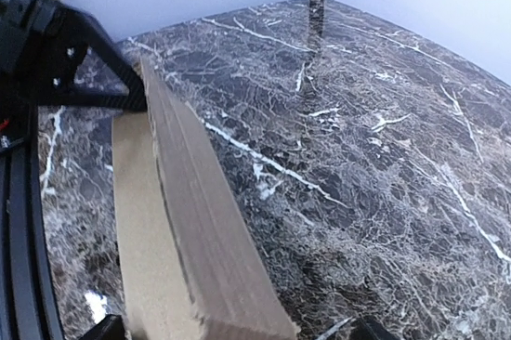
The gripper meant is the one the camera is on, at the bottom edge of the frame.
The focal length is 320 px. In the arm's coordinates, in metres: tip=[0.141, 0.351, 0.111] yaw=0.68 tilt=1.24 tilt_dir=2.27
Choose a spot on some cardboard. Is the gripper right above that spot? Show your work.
Cardboard: pixel (211, 326)
Where the gripper would land: (239, 336)
Gap right in the picture ≈ -0.008 m
Gap up in the picture ≈ -0.002 m
Picture right, in the arm's axes = (cos(yaw), sin(yaw)) = (cos(0.68), sin(0.68)) = (0.778, 0.629)
Picture up, in the arm's axes = (-sin(yaw), cos(yaw)) = (-0.629, 0.778)
Move = gap right × picture right + gap up × picture up = -0.008 × (0.778, 0.629) + (-0.002) × (-0.629, 0.778) = (-0.005, -0.007) m
Goal = tip + move = (0.141, 0.351) + (-0.005, -0.007) = (0.136, 0.344) m
Length of the move = √((-0.005)² + (-0.007)²) = 0.009 m
Lined up (within 0.02 m)? 0.009 < 0.02, so yes
